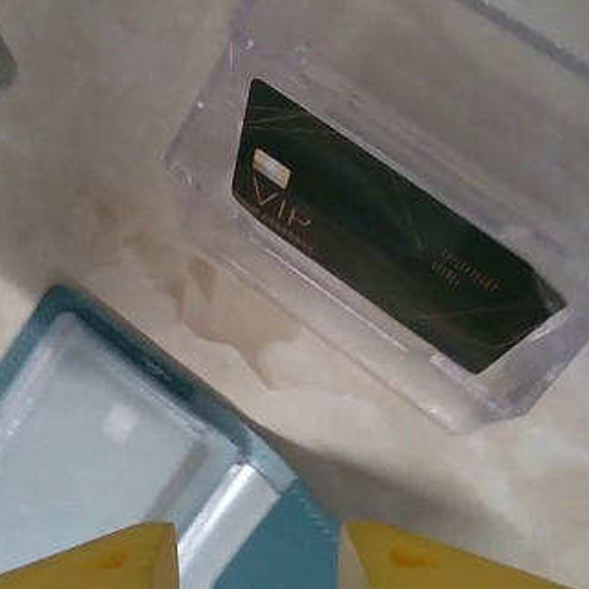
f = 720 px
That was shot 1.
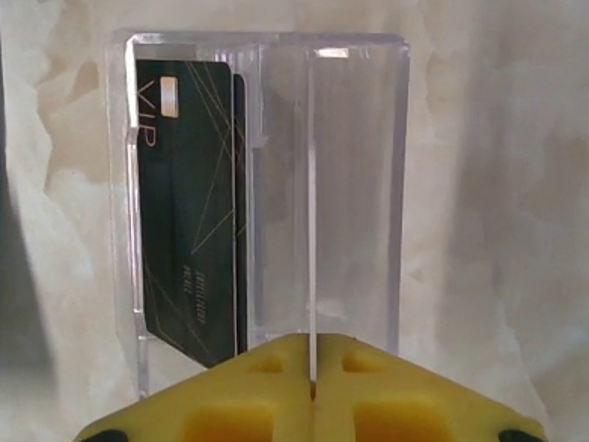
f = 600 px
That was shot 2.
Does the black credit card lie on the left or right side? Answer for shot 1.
right
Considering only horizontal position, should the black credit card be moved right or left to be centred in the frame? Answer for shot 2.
right
